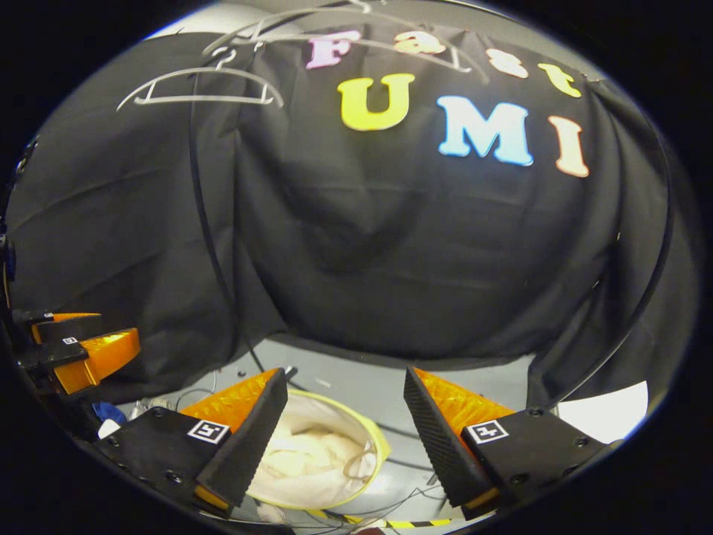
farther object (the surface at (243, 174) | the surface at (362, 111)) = The surface at (243, 174).
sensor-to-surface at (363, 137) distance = 76.3 cm.
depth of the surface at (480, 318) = 86.2 cm.
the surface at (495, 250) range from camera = 76.3 cm.
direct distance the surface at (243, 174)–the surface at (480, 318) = 120.3 cm.
